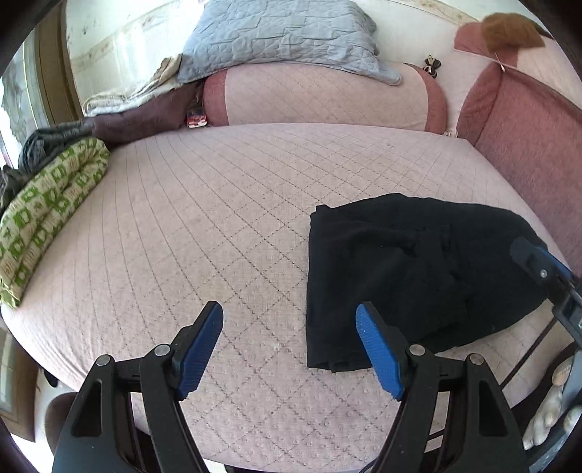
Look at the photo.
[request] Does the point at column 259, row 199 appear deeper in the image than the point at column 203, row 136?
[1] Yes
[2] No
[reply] [2]
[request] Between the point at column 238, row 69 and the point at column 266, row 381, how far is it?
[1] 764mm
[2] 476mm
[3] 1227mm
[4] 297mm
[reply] [1]
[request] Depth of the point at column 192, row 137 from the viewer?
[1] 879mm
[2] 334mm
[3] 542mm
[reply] [3]
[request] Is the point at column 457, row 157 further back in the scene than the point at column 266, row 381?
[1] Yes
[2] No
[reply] [1]
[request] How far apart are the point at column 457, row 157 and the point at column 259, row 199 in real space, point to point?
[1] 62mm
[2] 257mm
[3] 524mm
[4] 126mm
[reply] [3]
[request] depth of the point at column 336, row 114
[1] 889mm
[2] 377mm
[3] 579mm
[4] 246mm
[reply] [3]
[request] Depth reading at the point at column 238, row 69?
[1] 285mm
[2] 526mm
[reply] [2]
